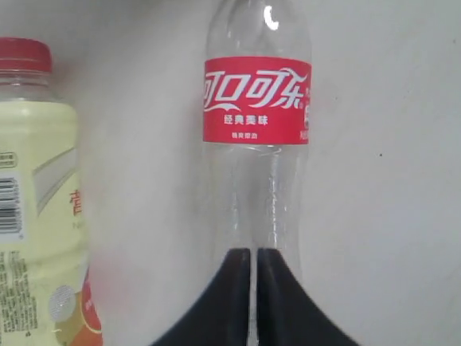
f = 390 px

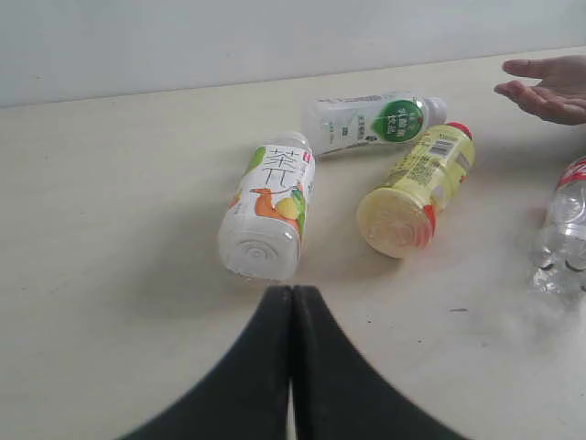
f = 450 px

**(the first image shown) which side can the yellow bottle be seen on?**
Left

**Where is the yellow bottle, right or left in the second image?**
Right

